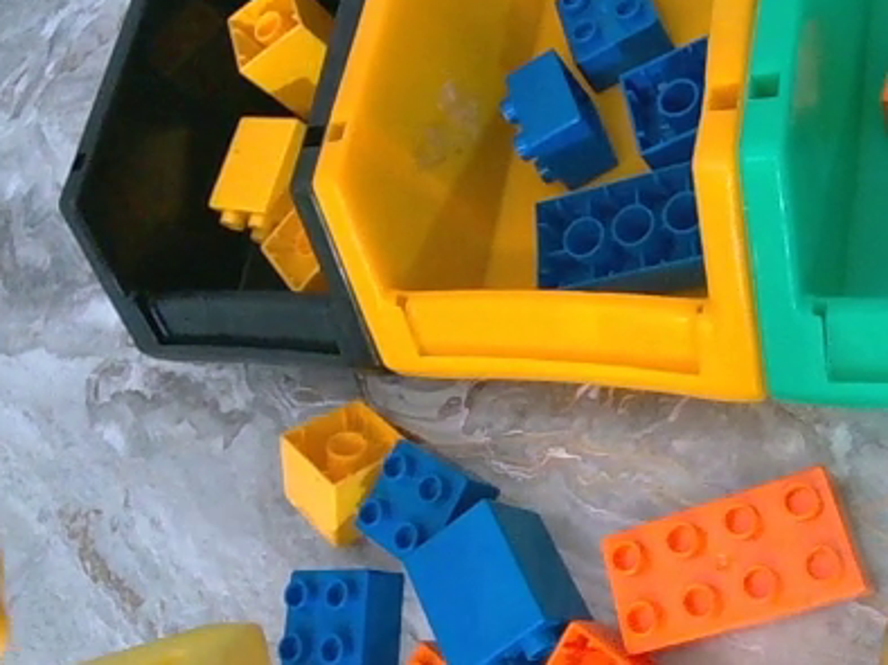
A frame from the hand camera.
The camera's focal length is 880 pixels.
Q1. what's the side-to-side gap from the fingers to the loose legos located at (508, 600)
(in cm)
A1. Left: 1.6 centimetres

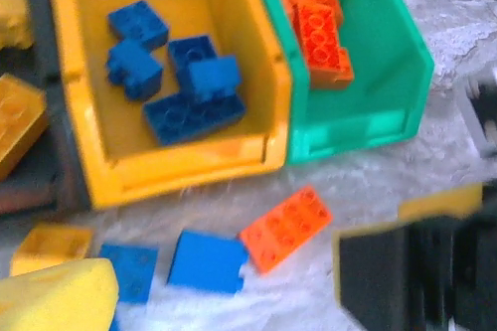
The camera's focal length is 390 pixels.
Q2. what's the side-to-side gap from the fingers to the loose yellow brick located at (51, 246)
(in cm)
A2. Left: 14.3 centimetres

